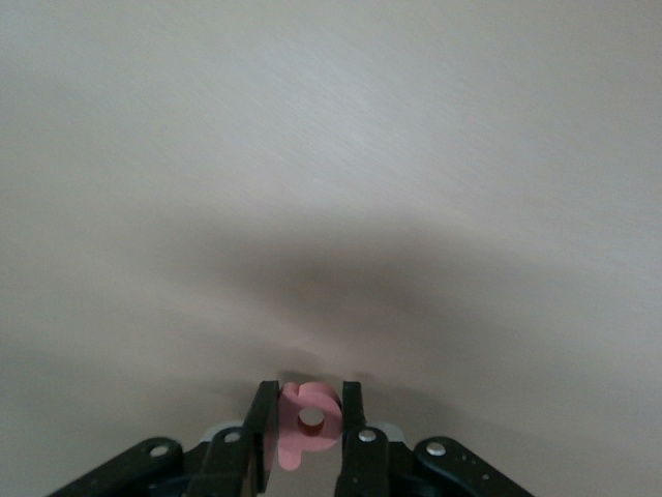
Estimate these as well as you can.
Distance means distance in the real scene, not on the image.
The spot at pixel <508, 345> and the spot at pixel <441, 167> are eight centimetres apart.
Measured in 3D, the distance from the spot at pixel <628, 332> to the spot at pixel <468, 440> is eight centimetres.
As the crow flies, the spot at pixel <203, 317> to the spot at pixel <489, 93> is fifteen centimetres.
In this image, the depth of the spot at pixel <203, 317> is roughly eighteen centimetres.
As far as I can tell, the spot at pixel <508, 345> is seventeen centimetres from the camera.
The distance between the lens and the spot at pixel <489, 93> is sixteen centimetres.
